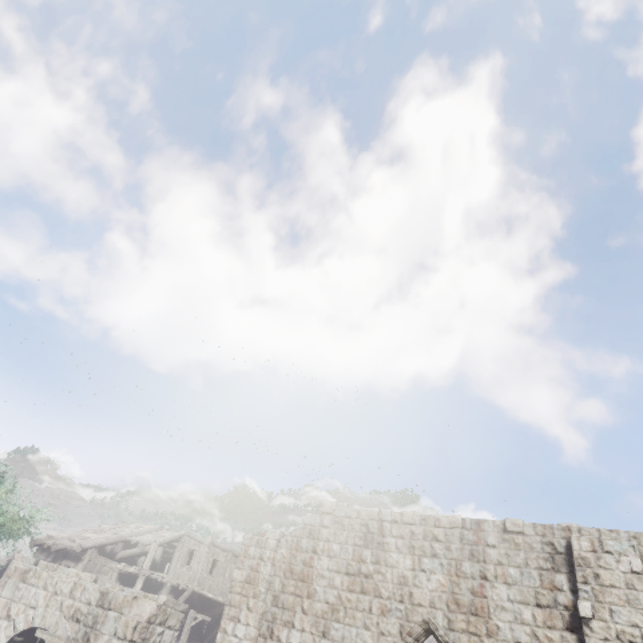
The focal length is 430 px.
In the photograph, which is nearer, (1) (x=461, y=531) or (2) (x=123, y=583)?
(1) (x=461, y=531)

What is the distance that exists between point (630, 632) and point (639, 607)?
58cm

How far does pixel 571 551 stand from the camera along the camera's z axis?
10582 mm

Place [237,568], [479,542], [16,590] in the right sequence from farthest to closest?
[16,590] → [237,568] → [479,542]

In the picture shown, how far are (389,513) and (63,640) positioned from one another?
10.4m

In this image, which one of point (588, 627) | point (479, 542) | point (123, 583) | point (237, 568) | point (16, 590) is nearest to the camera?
point (588, 627)

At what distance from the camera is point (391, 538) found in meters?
12.5

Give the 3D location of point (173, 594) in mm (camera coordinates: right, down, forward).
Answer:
(-9644, 17949, 25663)

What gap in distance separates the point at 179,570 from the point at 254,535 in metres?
16.6

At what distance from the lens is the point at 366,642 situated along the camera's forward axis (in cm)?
1086

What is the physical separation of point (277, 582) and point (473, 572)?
5932mm

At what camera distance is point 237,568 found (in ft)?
43.6

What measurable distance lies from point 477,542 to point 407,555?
78.9 inches

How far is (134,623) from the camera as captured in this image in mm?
13136

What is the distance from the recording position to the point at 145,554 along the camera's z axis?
2511cm

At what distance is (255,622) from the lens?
11955 mm

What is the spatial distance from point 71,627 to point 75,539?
46.7 feet

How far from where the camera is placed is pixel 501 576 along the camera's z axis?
35.1 feet

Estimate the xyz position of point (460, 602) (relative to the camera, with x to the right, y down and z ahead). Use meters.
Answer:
(3.55, 7.39, 10.66)

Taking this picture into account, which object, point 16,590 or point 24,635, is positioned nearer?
point 24,635

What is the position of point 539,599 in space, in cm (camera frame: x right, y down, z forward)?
(522, 686, 1010)

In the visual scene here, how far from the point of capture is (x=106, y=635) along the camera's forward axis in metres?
13.0
